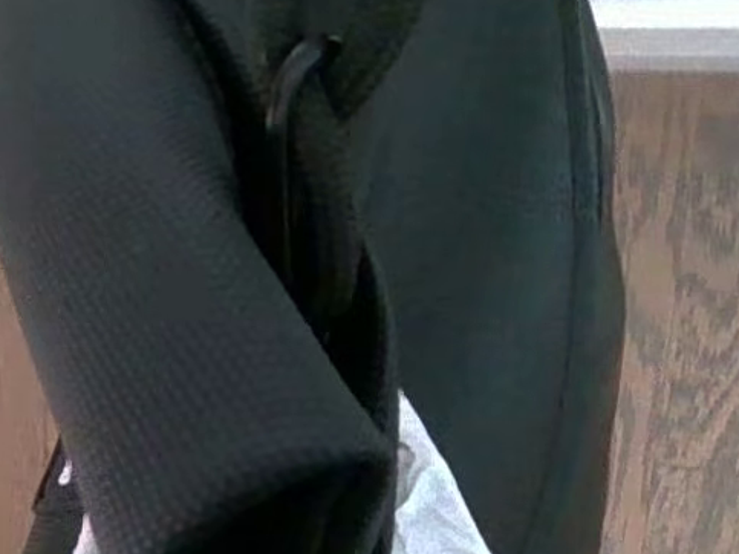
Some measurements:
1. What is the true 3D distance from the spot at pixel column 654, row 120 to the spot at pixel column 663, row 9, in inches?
about 3.5 in
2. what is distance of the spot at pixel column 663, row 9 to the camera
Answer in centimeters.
about 56.2 cm
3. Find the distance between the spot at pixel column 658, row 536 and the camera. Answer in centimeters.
about 65.2 cm
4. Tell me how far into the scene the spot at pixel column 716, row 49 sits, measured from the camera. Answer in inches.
about 23.6 in
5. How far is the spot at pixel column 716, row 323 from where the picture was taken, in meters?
about 0.643 m
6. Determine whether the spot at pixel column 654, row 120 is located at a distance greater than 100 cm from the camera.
no
